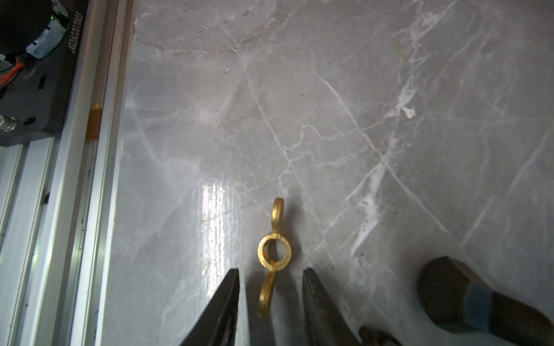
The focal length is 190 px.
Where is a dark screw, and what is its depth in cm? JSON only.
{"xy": [443, 287], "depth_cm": 8.0}
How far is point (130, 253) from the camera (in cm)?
12.1
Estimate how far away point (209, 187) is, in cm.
12.5
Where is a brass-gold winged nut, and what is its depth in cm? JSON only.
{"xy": [267, 289], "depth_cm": 9.2}
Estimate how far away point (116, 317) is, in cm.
11.2
